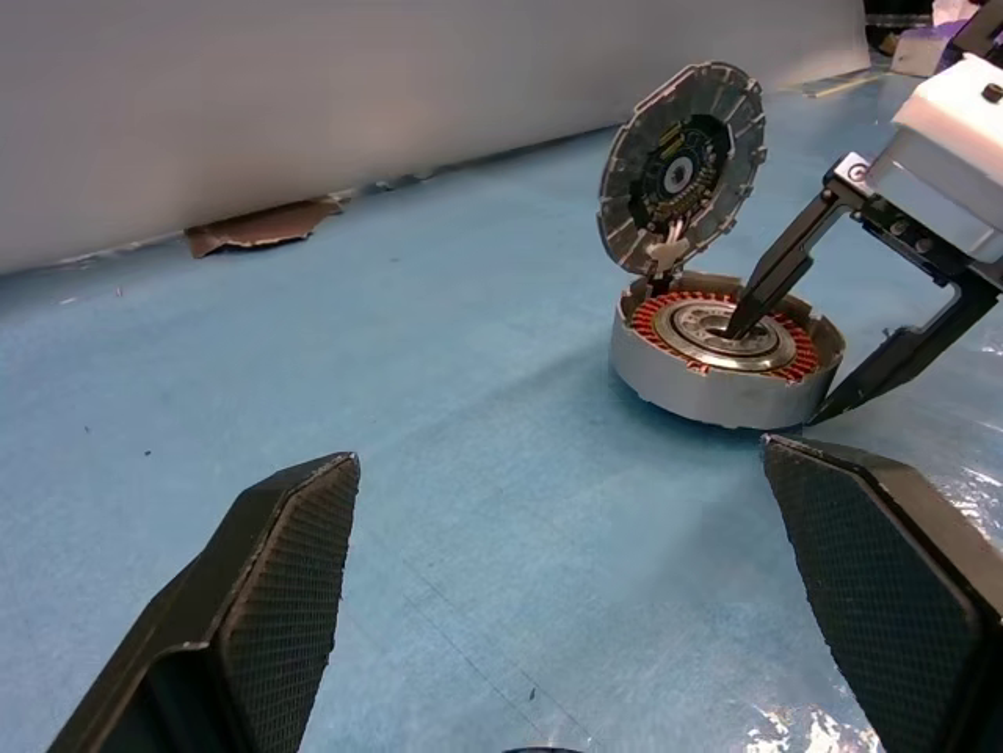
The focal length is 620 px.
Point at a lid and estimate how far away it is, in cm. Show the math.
Location: (687, 156)
Endpoints: (630, 271), (732, 66)
Span in pixels = sqrt((732 - 630)^2 + (271 - 66)^2) = 229 px
Actual span ≈ 8.7 cm
Distance = focal length * actual span / span in pixels = 620 * 8.7 / 229 = 23.6 cm
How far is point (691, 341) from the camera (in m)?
0.255
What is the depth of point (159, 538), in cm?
21.5
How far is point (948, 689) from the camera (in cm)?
6.2
